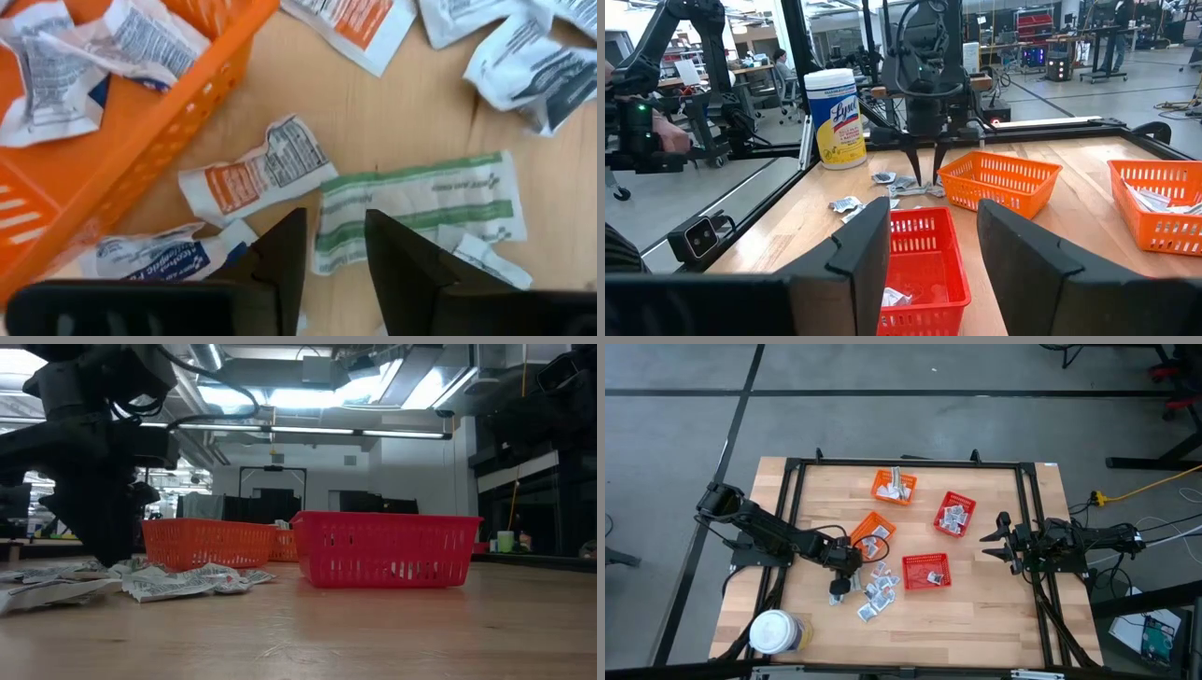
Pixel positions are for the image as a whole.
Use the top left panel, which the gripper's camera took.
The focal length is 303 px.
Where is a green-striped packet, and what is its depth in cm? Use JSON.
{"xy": [419, 198], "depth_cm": 11.3}
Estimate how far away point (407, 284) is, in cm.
7.2
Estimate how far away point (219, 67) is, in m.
0.064
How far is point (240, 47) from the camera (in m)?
0.064
